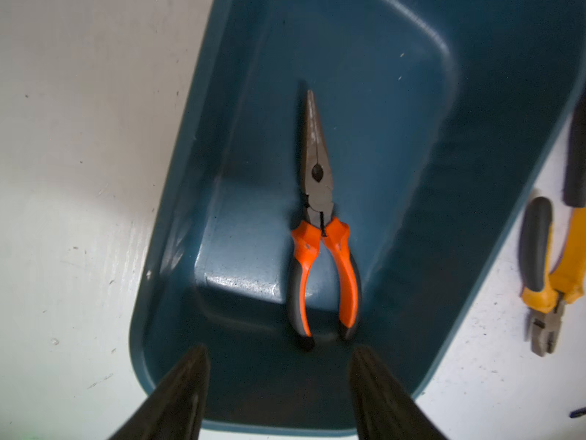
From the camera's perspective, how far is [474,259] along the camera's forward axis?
145mm

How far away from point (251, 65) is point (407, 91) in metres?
0.103

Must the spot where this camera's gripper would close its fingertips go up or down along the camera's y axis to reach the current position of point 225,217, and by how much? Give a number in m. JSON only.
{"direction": "up", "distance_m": 0.051}

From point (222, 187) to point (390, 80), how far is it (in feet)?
0.414

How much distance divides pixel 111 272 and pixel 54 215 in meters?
0.042

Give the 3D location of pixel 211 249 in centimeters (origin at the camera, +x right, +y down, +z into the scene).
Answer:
(-5.4, 1.8, 16.0)

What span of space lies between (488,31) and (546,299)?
227 millimetres

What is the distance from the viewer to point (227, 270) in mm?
167

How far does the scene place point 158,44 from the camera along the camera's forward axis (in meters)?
0.125

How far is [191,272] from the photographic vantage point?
0.518ft

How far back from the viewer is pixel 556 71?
0.422 feet

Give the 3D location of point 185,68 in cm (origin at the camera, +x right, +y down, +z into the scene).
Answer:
(-5.9, -7.8, 13.1)

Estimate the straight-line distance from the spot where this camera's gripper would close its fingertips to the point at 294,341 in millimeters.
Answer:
94

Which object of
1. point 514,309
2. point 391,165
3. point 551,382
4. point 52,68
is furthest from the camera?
point 551,382

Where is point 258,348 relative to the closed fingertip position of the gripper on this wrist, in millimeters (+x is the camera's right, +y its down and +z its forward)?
(-19, 32, 72)

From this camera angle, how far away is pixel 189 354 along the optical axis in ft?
0.273

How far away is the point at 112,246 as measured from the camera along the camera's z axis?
0.473 feet

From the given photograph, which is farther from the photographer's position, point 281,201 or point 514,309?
point 514,309

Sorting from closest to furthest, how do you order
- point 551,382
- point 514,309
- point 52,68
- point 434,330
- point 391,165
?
point 52,68
point 434,330
point 391,165
point 514,309
point 551,382

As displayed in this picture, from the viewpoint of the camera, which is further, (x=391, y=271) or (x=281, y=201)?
(x=391, y=271)

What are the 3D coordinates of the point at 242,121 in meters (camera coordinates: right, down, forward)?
(-0.031, -0.055, 0.145)

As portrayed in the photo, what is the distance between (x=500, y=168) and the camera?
14.7 cm

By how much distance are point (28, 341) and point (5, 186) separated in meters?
0.091

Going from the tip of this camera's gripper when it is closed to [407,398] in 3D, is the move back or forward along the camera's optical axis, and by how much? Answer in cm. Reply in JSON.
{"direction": "back", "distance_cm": 2.6}

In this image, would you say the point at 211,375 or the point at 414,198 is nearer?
the point at 211,375

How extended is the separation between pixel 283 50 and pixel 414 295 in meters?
0.166

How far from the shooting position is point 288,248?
0.173 metres
